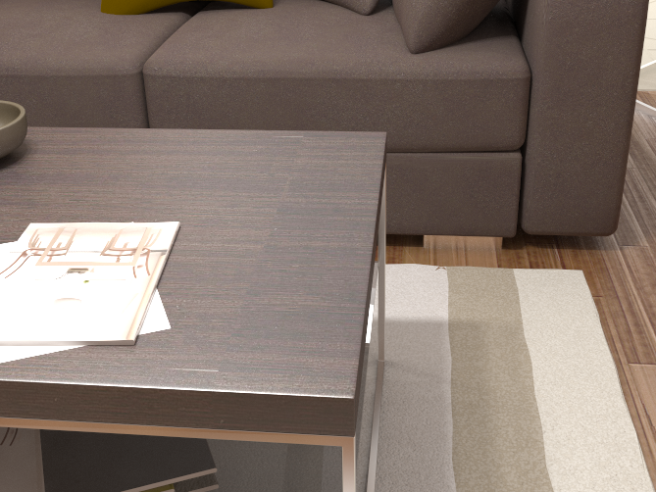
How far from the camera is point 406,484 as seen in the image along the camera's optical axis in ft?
5.41

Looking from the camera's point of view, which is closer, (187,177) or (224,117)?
(187,177)

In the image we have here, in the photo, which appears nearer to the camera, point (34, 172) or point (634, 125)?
point (34, 172)

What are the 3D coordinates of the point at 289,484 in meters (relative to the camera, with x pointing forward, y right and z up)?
(1.27, -0.06, -0.35)

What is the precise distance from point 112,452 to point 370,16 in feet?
5.33

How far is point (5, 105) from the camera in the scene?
1.70 metres

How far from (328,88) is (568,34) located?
2.01 ft

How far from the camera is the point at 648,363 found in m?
1.98

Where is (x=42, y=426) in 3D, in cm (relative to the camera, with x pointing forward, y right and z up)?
(105, -34, -22)

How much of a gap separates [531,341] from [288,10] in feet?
4.19

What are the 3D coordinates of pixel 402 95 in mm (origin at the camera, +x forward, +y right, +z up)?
(2239, 193, 389)

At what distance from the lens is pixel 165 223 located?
137 centimetres

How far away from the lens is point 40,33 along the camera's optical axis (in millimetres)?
2474

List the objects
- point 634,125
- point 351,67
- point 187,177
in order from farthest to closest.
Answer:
point 634,125, point 351,67, point 187,177

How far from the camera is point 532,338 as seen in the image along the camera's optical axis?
6.75ft

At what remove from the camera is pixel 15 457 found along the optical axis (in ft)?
4.33

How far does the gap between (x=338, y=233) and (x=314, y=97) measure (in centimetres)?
100

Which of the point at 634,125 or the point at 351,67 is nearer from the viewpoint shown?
the point at 351,67

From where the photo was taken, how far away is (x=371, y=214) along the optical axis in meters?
1.40

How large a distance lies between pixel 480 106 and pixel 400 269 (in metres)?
0.49

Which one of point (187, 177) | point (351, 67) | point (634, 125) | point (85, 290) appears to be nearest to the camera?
point (85, 290)

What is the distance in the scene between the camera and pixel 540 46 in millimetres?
2167

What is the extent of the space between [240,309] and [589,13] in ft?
4.52
